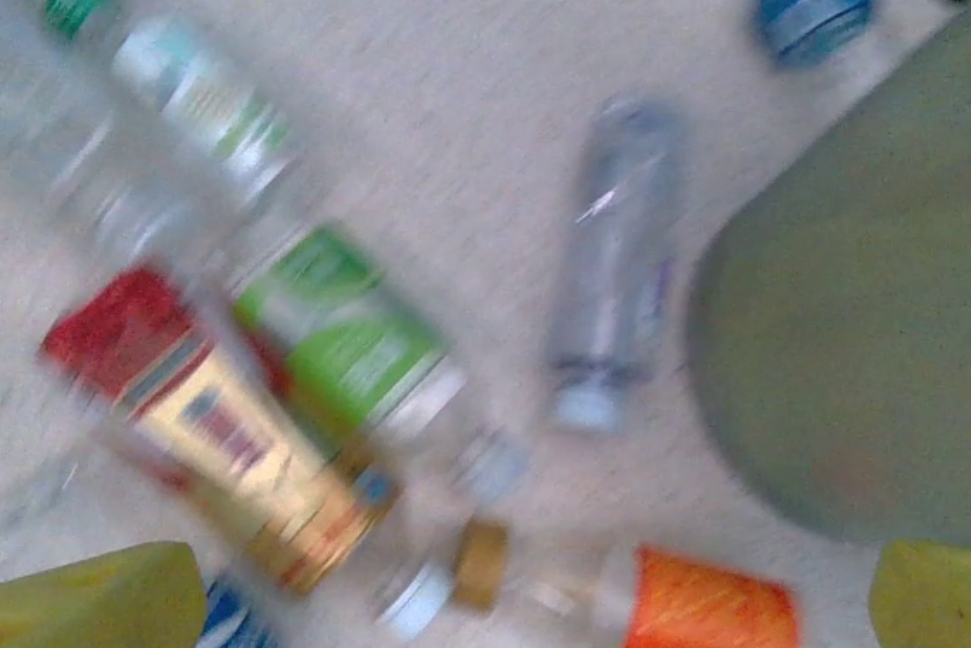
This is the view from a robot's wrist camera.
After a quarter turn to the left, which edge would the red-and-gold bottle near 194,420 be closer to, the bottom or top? bottom
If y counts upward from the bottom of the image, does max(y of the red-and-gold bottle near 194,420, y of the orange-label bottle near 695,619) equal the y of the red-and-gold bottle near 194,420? yes
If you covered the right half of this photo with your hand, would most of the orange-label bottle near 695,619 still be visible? no
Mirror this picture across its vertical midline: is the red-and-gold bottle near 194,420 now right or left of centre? right
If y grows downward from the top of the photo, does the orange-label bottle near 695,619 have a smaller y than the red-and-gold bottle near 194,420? no
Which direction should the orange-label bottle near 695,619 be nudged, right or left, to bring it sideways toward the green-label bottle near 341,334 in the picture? left
